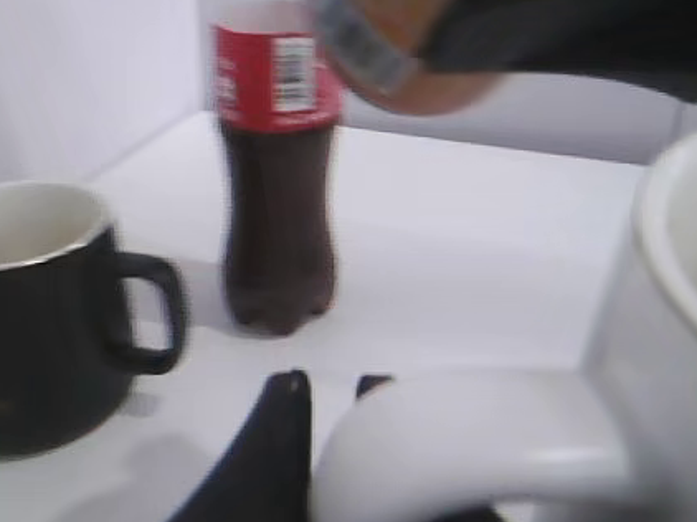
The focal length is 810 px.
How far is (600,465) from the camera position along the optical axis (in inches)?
3.01

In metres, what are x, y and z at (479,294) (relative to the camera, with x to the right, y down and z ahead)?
(0.073, 0.019, 0.460)

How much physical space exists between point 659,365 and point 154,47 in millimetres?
619

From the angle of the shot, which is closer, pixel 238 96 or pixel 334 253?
pixel 238 96

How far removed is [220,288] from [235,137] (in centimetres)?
11.2

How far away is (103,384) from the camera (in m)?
0.349

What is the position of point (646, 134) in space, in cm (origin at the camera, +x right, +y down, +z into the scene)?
(23.3, -10.0, 64.8)

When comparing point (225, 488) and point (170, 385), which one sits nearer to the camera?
point (225, 488)

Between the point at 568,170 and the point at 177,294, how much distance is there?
37.2cm

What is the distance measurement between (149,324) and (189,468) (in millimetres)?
107

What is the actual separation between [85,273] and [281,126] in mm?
109

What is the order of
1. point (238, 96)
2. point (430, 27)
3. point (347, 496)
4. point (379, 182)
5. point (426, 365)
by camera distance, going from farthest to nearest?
point (379, 182), point (426, 365), point (238, 96), point (430, 27), point (347, 496)

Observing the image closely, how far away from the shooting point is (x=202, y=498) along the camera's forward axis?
85mm

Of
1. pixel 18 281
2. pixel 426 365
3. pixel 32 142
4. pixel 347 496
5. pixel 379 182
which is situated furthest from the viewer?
pixel 379 182

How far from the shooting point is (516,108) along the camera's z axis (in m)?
0.672

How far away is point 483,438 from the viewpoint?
76 millimetres

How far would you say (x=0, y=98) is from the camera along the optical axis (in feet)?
1.587

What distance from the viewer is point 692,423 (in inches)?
2.92

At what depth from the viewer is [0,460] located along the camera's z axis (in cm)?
33.6

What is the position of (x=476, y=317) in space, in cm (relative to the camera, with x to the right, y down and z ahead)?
(6.8, 3.0, 43.8)

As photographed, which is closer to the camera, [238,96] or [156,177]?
[238,96]

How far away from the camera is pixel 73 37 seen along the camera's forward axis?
0.540 m

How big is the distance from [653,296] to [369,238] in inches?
17.15
